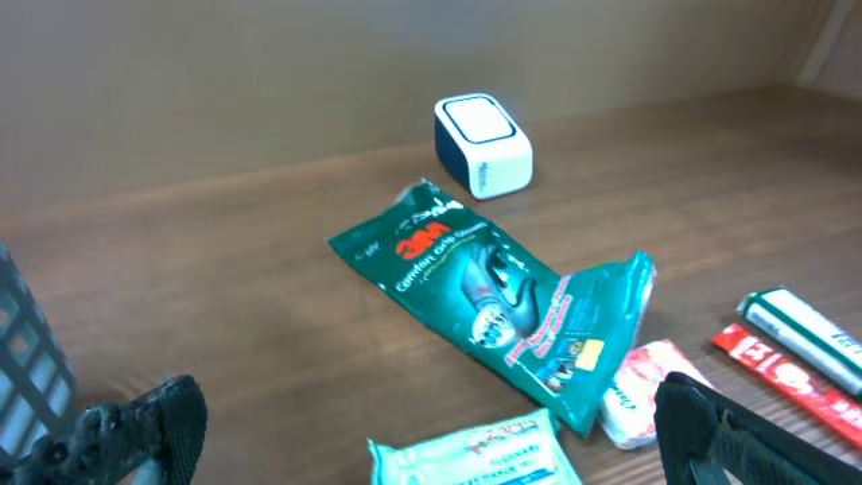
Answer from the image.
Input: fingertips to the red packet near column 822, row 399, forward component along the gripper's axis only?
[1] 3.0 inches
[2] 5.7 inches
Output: [2]
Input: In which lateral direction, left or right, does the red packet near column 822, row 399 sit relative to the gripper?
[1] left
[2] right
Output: [2]
